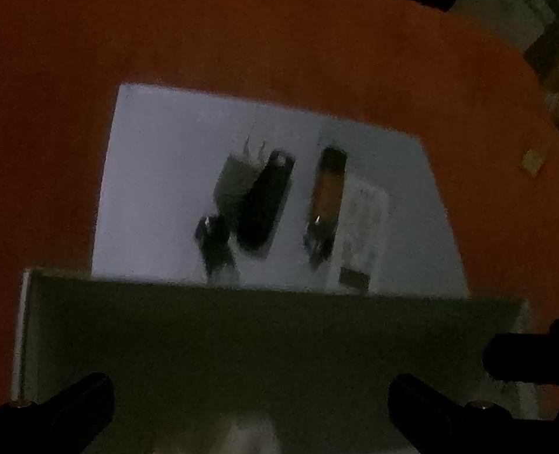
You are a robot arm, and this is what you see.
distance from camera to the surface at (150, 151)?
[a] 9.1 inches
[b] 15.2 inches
[b] 15.2 inches

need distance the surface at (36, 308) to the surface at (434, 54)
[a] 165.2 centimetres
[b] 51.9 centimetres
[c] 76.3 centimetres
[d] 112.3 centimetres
[c] 76.3 centimetres

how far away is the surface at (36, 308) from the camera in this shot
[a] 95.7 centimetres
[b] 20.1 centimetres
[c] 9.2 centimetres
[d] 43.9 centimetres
[b] 20.1 centimetres

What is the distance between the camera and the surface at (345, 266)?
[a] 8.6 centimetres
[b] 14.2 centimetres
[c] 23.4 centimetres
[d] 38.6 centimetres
[d] 38.6 centimetres

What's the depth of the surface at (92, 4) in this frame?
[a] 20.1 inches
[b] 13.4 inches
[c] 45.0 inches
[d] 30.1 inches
[a] 20.1 inches

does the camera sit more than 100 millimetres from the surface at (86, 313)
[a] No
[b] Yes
[b] Yes

